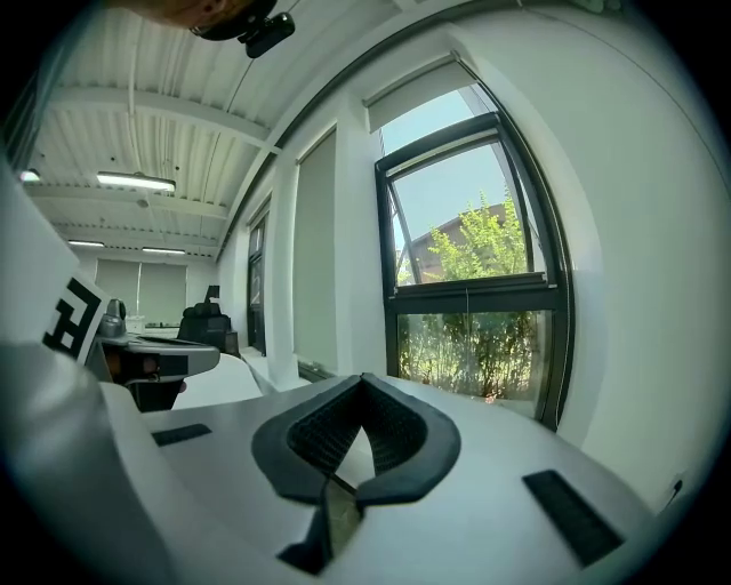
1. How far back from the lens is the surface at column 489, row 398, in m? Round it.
Approximately 0.63 m.
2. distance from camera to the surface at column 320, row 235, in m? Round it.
The surface at column 320, row 235 sits about 1.16 m away.
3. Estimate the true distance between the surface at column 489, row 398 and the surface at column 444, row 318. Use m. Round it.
It comes to 0.45 m.
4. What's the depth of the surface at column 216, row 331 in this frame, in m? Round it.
Its depth is about 1.68 m.
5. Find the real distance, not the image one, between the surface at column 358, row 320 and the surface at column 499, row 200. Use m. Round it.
Roughly 0.88 m.
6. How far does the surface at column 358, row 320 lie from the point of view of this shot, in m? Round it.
Roughly 0.70 m.
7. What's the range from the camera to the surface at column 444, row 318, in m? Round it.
0.80 m.
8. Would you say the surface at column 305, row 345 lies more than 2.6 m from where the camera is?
no
